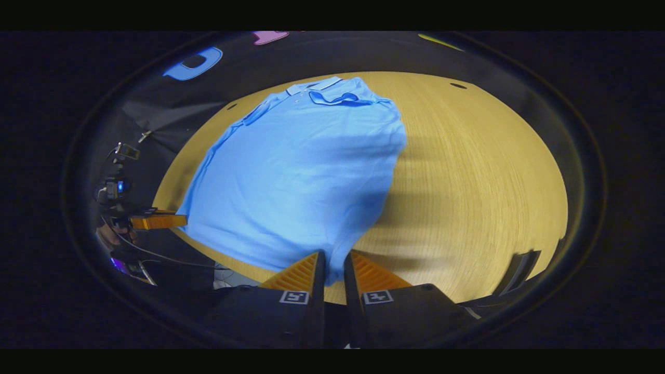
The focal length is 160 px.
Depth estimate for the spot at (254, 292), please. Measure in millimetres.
Around 64 mm.
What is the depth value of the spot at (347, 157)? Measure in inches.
7.9 in from the camera.
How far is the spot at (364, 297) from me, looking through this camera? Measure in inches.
It's about 2.6 in away.
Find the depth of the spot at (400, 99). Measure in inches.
9.9 in, roughly.
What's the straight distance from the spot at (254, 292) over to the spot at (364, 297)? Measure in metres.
I get 0.062 m.
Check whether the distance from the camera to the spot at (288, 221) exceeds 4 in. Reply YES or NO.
YES
